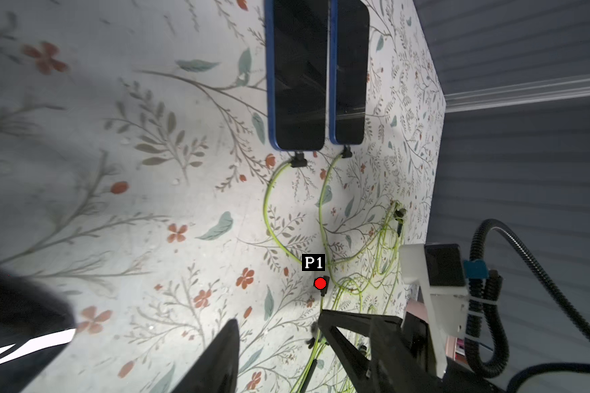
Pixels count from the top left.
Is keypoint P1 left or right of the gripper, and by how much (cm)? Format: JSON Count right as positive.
{"right_cm": 2.1}
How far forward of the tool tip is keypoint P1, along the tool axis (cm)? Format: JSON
{"estimate_cm": 13.5}
